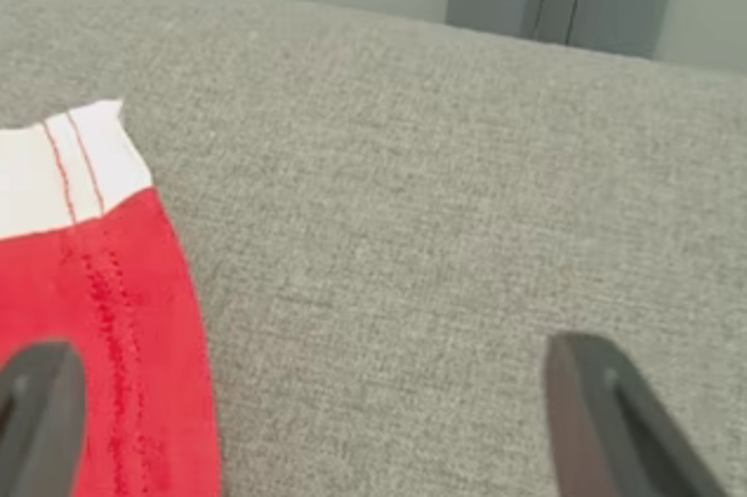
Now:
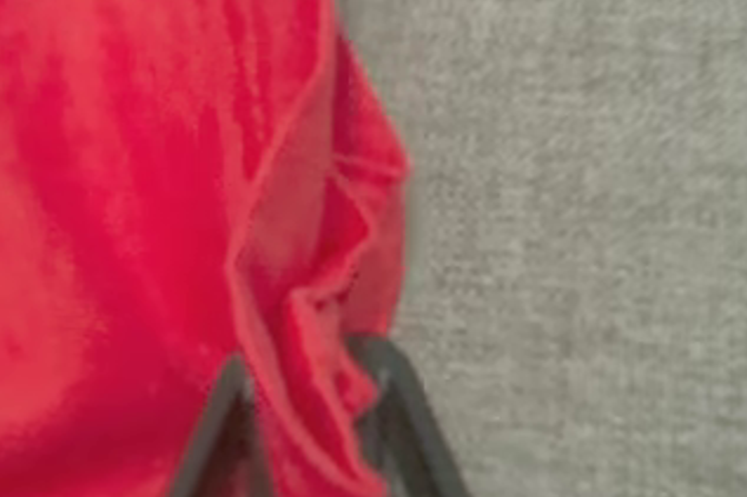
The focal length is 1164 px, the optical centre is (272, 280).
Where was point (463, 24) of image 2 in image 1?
out of view
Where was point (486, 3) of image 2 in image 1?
out of view
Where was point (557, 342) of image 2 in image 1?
out of view
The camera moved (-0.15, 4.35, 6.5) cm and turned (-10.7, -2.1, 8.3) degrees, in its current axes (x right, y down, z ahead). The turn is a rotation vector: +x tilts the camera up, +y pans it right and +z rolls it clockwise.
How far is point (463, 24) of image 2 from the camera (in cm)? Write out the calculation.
Same point in image 1: out of view, so can't triangulate
Depth by eye ≈ 12.3 cm
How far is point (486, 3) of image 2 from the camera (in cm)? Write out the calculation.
Same point in image 1: out of view, so can't triangulate
Depth by eye ≈ 12.4 cm
